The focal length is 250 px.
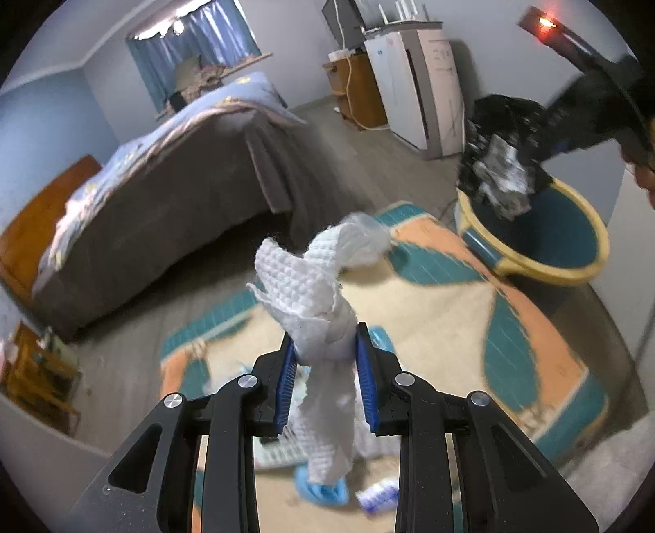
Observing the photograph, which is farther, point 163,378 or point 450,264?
point 163,378

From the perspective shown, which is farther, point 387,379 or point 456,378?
point 456,378

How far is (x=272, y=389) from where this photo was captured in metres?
0.073

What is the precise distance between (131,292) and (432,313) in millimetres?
1171

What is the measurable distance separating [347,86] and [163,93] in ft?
8.707

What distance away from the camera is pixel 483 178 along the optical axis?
20.4 centimetres

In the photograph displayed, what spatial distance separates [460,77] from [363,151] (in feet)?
2.069

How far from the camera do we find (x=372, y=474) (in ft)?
0.578

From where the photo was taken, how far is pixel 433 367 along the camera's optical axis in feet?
0.746

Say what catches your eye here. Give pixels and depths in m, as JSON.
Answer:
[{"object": "crumpled white paper towel", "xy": [311, 295], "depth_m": 0.103}, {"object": "patterned rug", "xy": [442, 311], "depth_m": 0.261}]

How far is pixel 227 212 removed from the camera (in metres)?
0.720

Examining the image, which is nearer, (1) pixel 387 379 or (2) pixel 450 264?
(1) pixel 387 379

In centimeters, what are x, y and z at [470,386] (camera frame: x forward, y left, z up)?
(19.7, -13.7, -11.2)

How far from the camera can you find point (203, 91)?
216.6 centimetres

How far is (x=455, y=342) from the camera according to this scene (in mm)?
233

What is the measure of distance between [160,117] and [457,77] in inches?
129.34

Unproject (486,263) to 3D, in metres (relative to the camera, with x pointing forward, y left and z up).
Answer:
(0.260, -0.189, 0.009)

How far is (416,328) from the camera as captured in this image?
26.3cm
